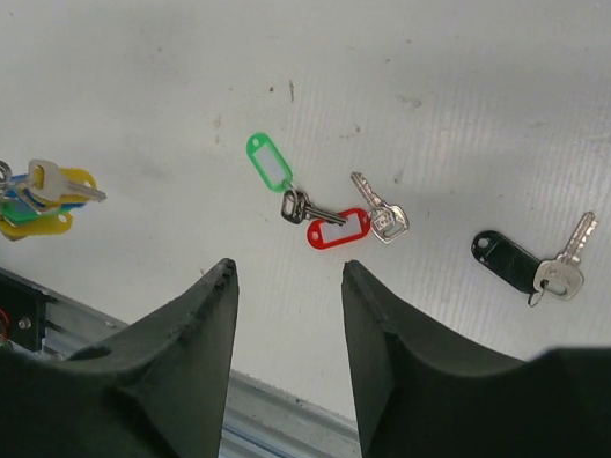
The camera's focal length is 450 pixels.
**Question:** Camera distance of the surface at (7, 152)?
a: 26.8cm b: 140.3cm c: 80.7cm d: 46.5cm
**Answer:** d

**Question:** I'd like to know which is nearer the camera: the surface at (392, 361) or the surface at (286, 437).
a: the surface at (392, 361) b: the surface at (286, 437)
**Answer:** a

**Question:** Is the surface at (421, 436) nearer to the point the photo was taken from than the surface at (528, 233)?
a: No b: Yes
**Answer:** b

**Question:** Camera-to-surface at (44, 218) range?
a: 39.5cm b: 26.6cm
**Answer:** b

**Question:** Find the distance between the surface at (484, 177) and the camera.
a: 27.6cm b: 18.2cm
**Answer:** a

